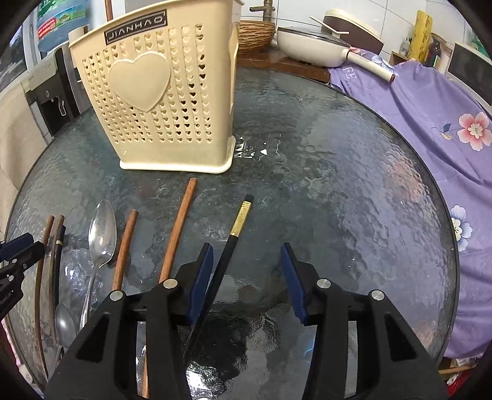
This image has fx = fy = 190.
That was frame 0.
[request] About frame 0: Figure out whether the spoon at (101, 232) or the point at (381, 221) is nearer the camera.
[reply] Pretty sure it's the spoon at (101, 232).
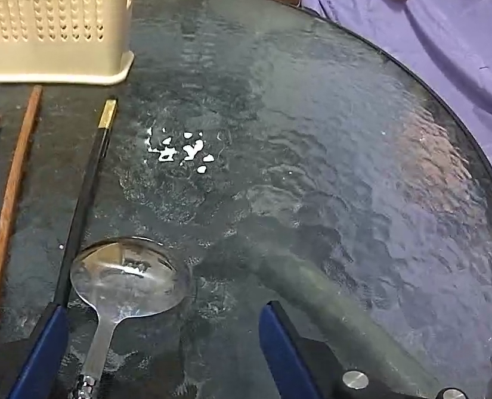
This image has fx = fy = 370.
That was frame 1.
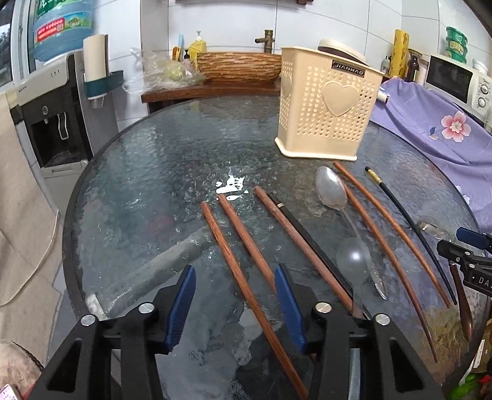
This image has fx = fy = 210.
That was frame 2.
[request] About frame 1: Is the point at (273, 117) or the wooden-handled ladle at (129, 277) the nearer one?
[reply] It looks like the wooden-handled ladle at (129, 277) is nearer.
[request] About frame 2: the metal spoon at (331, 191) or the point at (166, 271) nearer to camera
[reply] The point at (166, 271) is closer.
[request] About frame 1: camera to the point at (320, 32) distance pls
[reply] The camera is 45.5 cm from the point at (320, 32).
